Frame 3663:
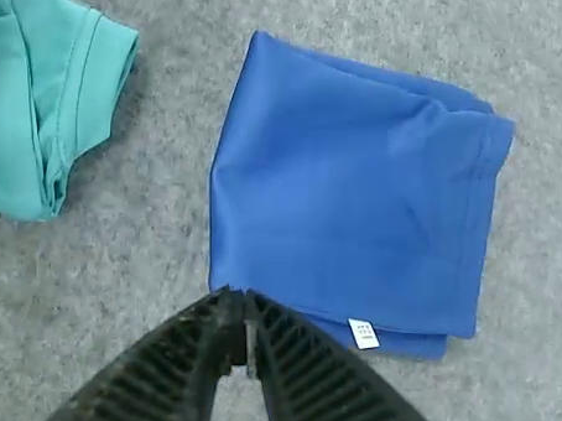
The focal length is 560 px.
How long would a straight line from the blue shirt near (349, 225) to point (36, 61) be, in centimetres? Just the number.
18.4
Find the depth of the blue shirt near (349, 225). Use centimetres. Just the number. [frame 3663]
32.7
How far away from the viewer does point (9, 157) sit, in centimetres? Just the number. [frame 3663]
26.5
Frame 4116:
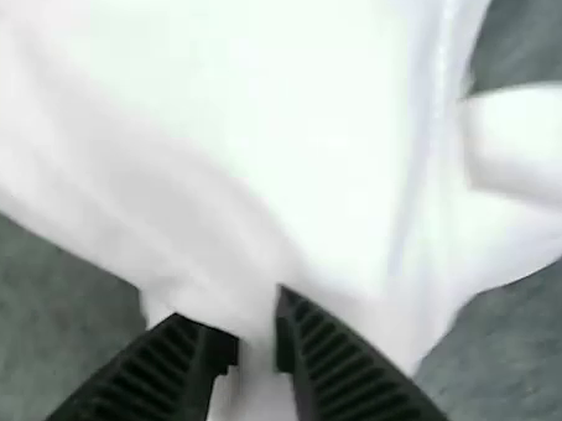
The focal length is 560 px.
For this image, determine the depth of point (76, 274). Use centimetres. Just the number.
19.5
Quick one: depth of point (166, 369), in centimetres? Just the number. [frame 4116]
10.3
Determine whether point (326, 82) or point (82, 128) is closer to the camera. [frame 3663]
point (82, 128)
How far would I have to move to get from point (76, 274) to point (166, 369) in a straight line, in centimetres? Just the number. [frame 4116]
10.5
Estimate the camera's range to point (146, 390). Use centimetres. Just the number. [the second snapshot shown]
9.6
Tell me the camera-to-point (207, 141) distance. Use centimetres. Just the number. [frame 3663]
31.6
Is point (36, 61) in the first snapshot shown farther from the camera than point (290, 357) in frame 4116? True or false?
true
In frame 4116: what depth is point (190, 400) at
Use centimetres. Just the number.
9.7
